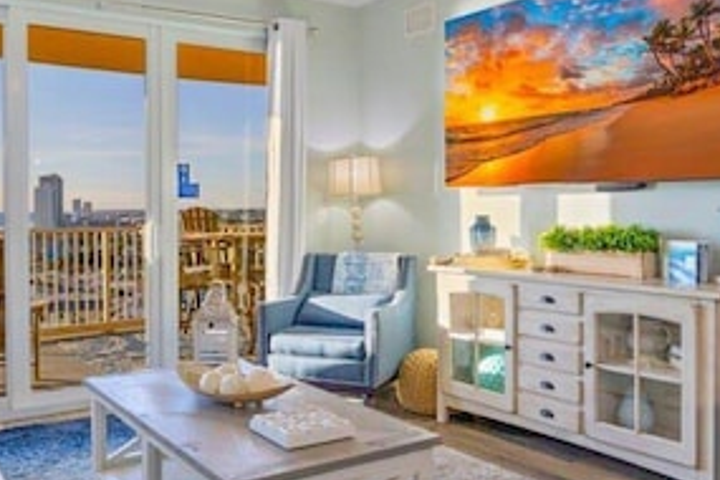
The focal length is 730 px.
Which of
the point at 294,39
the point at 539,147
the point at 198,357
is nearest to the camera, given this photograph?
the point at 198,357

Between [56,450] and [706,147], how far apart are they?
3.15 m

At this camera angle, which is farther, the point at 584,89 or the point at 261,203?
the point at 261,203

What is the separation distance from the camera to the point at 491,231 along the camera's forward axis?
4.14m

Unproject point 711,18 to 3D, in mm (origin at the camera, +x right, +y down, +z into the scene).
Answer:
(1422, -917, 3136)

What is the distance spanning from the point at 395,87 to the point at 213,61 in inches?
47.9

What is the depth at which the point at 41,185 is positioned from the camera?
3.93 meters

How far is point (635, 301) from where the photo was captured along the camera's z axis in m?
3.10

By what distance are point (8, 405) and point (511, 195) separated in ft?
9.73

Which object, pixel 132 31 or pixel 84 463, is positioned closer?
pixel 84 463

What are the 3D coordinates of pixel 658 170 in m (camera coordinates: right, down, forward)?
(1.28, -0.31, 3.34)

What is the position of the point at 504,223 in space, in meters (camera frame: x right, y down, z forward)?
(0.77, -0.10, 4.15)

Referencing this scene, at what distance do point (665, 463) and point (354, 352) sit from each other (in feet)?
5.00

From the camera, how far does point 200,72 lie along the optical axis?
4505 mm

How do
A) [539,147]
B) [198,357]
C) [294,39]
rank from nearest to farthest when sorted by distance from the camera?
[198,357] < [539,147] < [294,39]

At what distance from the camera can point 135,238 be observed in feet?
14.1

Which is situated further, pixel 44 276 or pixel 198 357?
pixel 44 276

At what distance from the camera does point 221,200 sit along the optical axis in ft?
15.3

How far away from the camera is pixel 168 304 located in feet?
14.2

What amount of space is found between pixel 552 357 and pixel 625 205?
0.81m

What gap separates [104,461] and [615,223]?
254cm

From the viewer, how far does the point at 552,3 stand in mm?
3696

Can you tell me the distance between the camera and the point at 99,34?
4087 mm
